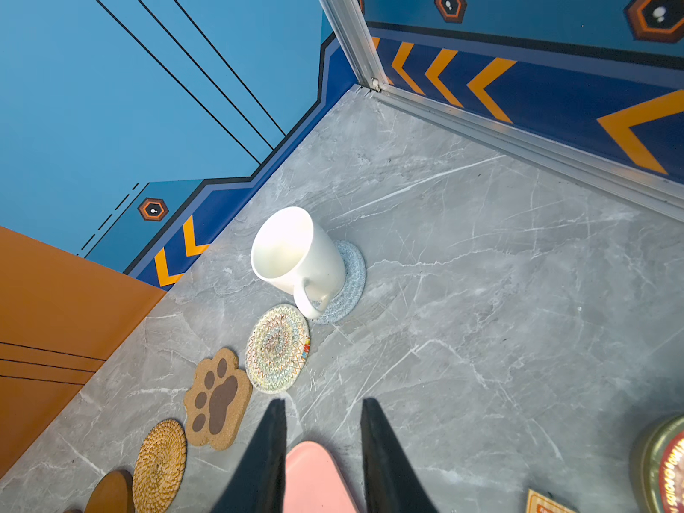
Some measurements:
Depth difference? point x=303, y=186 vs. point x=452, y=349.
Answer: Compared with point x=452, y=349, point x=303, y=186 is farther from the lens by 21.0 cm.
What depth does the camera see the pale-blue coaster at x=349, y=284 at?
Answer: The camera sees the pale-blue coaster at x=349, y=284 at a depth of 36.5 cm.
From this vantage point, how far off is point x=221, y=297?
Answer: The camera is separated from point x=221, y=297 by 48.1 cm.
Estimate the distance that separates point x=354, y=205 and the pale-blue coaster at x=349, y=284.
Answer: The estimated distance from the pale-blue coaster at x=349, y=284 to point x=354, y=205 is 11.8 cm.
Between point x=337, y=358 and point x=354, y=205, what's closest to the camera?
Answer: Of the two, point x=337, y=358 and point x=354, y=205, the one nearest the camera is point x=337, y=358.
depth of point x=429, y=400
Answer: Point x=429, y=400 has a depth from the camera of 27.9 cm.
